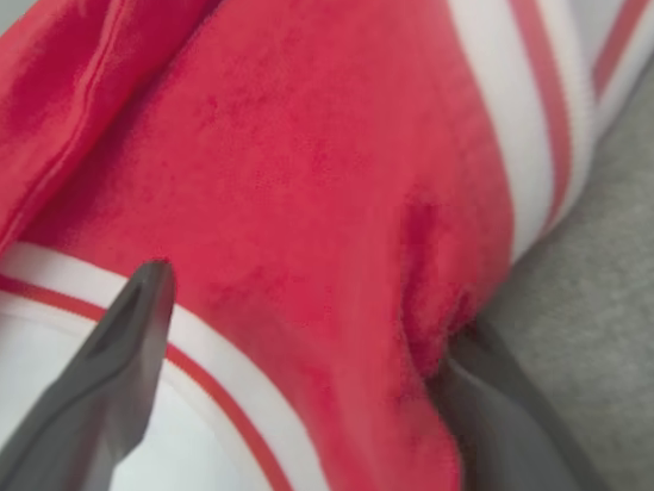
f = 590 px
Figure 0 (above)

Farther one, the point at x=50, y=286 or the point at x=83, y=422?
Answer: The point at x=50, y=286
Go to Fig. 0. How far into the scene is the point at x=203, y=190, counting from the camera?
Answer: 0.115 meters
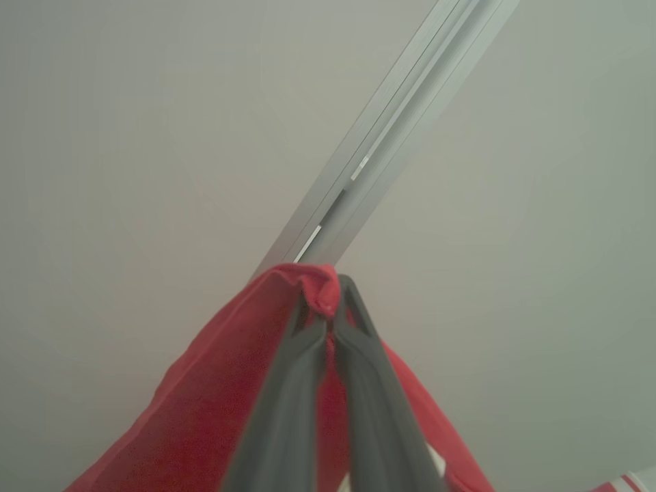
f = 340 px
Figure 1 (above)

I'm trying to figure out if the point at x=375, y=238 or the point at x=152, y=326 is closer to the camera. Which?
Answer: The point at x=152, y=326
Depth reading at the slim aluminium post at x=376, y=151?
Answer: 0.337 meters
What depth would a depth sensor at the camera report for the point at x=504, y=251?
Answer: 0.422 meters
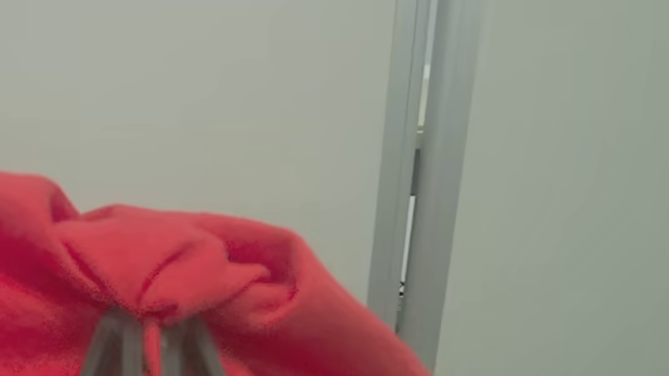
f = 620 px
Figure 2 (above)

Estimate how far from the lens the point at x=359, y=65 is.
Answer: 0.579 meters
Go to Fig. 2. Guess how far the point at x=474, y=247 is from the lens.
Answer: 0.625 meters
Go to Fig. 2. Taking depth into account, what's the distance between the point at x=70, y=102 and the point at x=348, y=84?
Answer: 0.246 meters
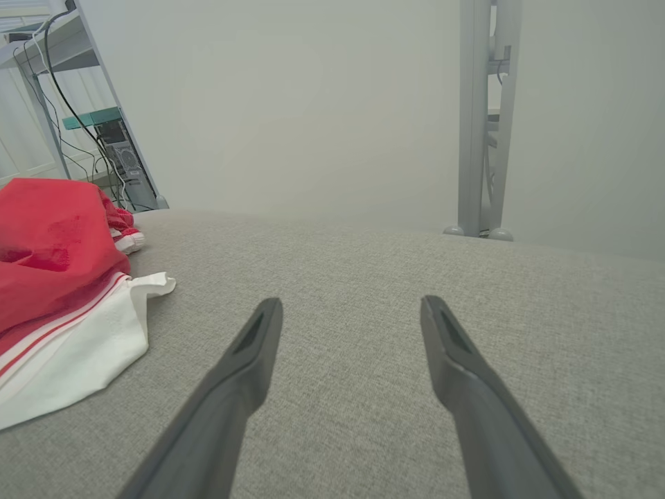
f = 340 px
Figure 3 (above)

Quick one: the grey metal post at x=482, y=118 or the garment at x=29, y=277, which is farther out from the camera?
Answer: The grey metal post
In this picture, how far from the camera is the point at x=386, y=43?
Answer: 0.497 meters
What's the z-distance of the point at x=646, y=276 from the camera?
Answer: 0.212 meters
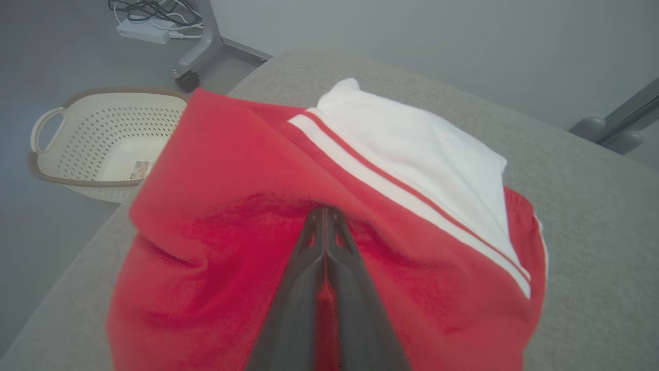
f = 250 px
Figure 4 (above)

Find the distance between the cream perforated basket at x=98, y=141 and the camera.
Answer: 0.561 meters
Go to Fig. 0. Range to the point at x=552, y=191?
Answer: 0.082 meters
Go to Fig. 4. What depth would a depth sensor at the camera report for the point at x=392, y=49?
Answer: 0.523 meters
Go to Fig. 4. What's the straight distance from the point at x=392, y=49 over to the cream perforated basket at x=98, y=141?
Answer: 0.686 meters
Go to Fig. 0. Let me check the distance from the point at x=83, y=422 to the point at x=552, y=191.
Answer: 0.067 meters
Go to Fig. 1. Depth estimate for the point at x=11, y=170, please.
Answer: 0.250 meters
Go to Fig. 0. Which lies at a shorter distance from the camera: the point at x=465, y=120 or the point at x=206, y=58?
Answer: The point at x=465, y=120
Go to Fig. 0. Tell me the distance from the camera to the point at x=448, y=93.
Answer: 0.083 meters
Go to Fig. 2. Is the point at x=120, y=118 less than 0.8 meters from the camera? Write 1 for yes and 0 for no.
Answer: 1
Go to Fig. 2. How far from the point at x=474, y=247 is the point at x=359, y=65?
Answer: 0.201 meters
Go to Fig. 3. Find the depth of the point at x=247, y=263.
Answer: 0.302 meters
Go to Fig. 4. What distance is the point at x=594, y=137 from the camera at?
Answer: 0.467 meters
